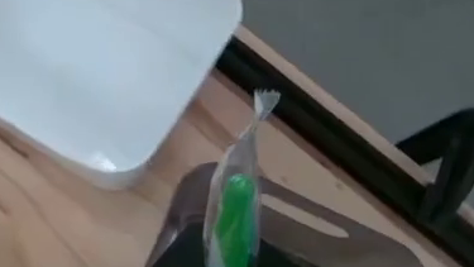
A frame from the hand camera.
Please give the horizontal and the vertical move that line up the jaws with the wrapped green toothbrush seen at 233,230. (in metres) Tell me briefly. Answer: Move 0.002 m right and 0.012 m up.
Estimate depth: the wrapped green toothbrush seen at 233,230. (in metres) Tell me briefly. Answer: 0.089 m or so.
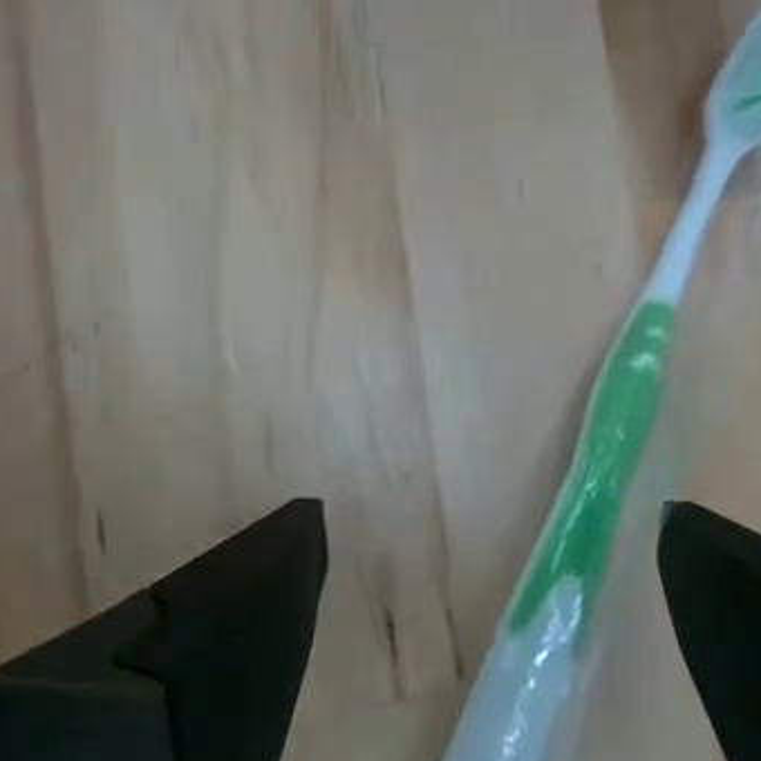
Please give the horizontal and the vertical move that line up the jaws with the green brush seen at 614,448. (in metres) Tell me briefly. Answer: Move 0.022 m right and 0.006 m up.
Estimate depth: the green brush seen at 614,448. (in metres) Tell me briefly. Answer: 0.121 m or so.
